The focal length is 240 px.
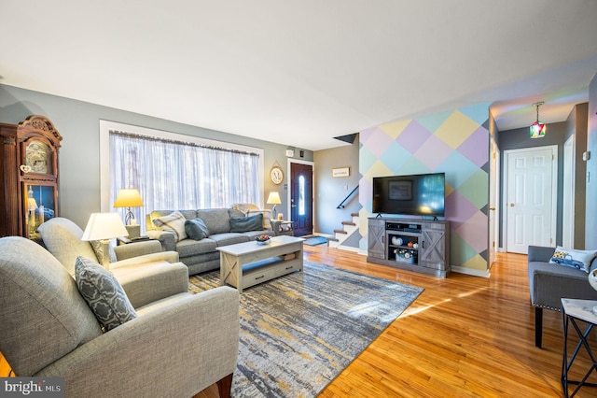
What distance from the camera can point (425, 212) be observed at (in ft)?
12.4

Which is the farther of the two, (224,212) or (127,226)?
(224,212)

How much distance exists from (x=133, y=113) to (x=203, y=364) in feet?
13.2

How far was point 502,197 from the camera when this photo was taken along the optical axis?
15.9 feet

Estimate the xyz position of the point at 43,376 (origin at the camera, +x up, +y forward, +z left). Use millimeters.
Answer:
(-620, 833, 894)

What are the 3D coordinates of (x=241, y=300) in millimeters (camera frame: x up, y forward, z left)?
(-1135, 2664, 643)

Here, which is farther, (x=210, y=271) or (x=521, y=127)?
(x=521, y=127)

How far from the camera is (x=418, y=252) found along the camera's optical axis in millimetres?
3729

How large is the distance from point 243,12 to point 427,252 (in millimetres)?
3717

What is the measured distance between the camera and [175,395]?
1121mm

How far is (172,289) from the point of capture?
6.07ft

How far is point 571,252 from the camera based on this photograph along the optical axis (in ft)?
7.79

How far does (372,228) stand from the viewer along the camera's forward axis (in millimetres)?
4230

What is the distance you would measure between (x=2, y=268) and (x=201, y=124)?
410 centimetres

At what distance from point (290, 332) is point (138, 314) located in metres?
1.18

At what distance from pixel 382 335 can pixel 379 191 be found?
2.71 m

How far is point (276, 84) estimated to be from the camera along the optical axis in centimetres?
284

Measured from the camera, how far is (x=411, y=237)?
3.91m

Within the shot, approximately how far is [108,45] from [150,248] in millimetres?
1980

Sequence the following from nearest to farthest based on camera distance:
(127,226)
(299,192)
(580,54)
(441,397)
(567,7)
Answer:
(441,397) → (567,7) → (580,54) → (127,226) → (299,192)

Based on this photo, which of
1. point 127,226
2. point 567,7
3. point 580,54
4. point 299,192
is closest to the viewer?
point 567,7

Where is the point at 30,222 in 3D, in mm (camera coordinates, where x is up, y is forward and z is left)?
(-258, 2574, 2905)
